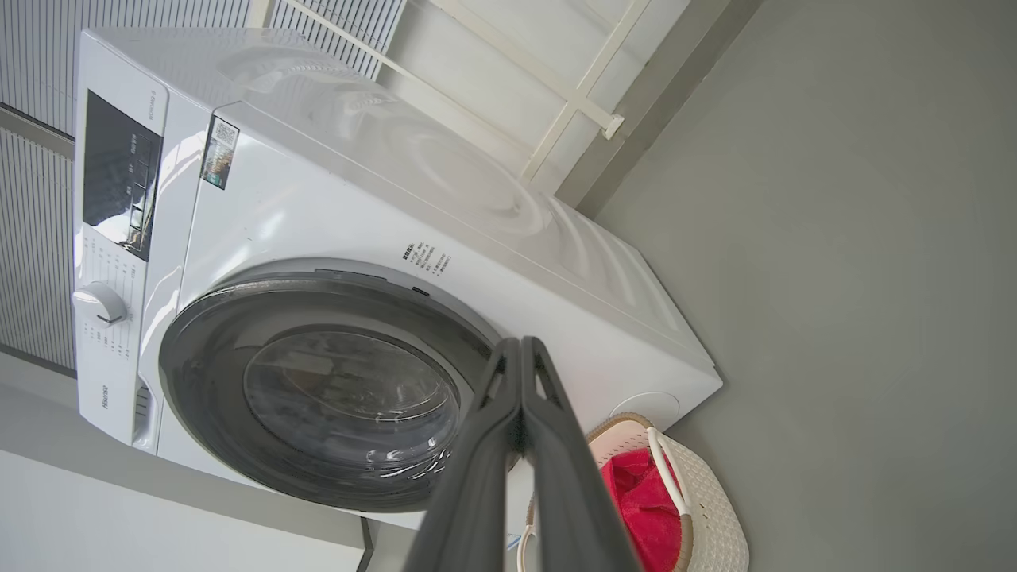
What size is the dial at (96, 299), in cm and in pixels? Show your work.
Real size ≈ 5.4 cm
Edges: (89, 283), (109, 326)
Size in the image = sqrt((109 - 89)^2 + (326 - 283)^2) = 47 px
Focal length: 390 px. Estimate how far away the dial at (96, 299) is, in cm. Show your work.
Distance = focal length * real size / size in the image = 390 * 5.4 / 47 = 44.8 cm
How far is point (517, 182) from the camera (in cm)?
70.7
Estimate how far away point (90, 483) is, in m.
1.284
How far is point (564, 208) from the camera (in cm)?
74.0
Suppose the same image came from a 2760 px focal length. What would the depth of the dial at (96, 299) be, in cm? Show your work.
Distance = focal length * real size / size in the image = 2760 * 5.4 / 47 = 317.1 cm
